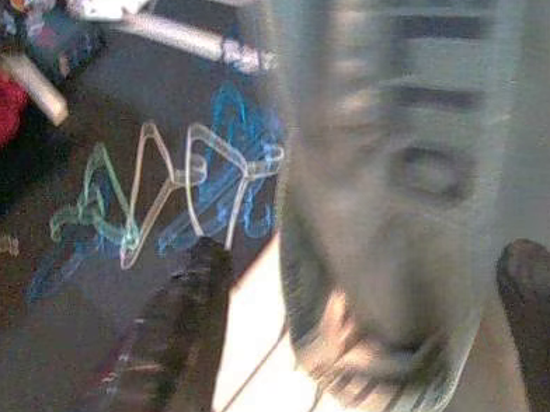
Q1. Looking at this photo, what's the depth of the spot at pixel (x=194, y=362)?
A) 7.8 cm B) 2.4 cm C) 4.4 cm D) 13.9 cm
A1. A

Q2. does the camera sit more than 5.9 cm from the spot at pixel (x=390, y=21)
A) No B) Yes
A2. B

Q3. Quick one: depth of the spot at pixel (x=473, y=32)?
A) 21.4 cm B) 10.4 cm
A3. B

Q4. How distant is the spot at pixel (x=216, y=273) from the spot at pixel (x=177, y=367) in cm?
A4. 2.2 cm

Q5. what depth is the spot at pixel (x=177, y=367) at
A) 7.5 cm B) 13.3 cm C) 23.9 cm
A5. A

